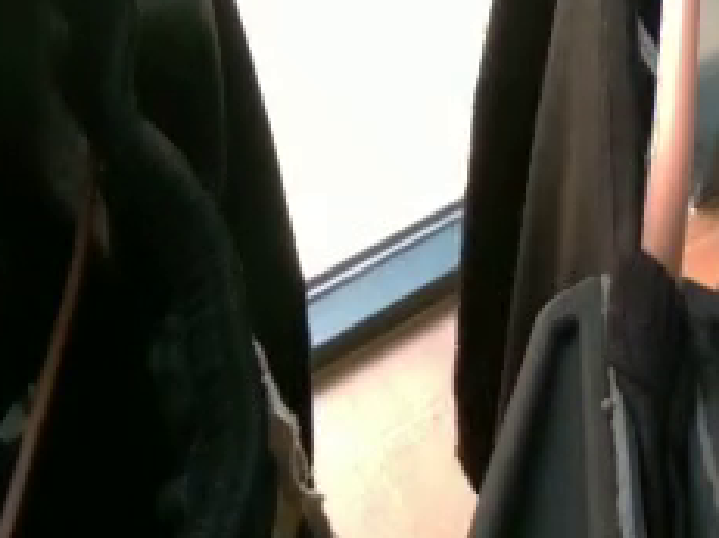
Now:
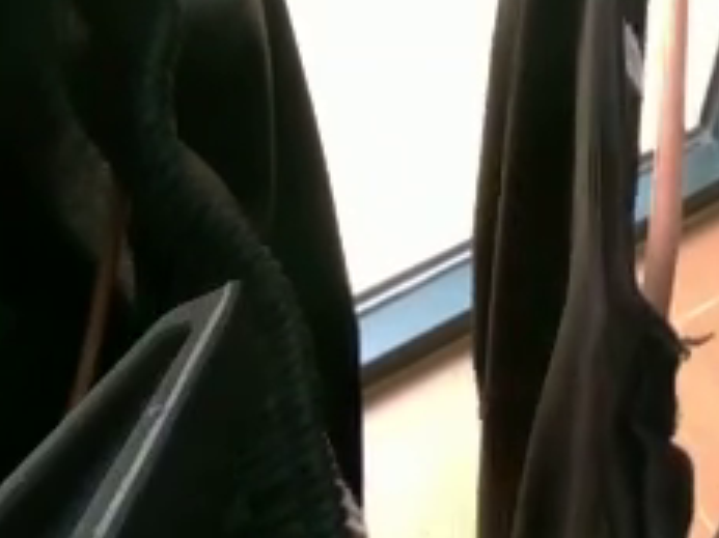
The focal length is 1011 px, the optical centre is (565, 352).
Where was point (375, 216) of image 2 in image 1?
[317, 205]
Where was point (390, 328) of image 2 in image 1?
[337, 312]
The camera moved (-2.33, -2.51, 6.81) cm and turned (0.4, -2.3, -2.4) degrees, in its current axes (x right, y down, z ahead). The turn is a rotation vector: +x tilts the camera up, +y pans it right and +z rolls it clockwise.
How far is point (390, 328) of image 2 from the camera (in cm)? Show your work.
In image 1: (337, 312)
Lens distortion: small
With the camera's turn undone = (337, 312) rotated by (-0.4, 2.3, 2.4) degrees = (381, 311)
Shift in y = 311 - 328 = -17 px
Pixels from centre = 311 - 352 = -41 px
Depth = (focal length * move down - pixels from centre * move ahead) / shift = (1011 * (-2.51) - (-41) * 6.81) / (-17) = (-2537.61 - (-279.21)) / (-17) = -2258.4 / (-17) = 132.8 cm
